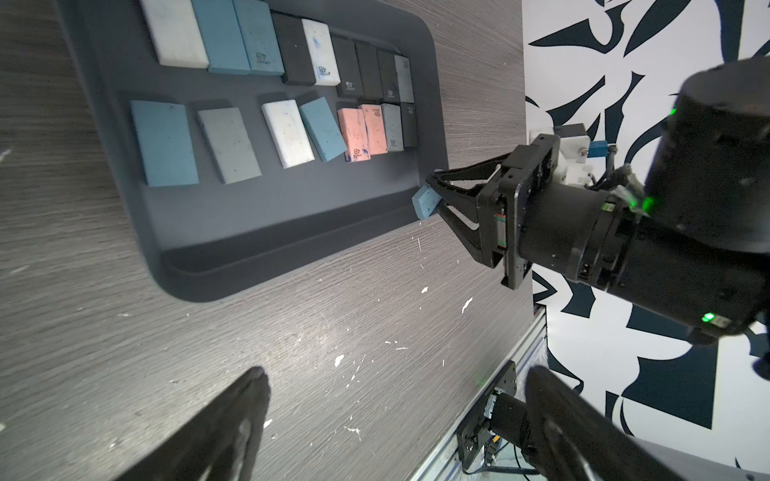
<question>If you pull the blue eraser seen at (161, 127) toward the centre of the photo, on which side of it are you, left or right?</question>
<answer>right</answer>
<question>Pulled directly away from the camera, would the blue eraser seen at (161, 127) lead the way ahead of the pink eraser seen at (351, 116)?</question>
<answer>no</answer>
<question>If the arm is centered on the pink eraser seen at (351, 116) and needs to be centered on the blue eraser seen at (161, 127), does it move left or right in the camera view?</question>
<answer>left</answer>
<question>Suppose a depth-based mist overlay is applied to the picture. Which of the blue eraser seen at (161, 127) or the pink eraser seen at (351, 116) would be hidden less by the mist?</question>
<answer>the blue eraser</answer>
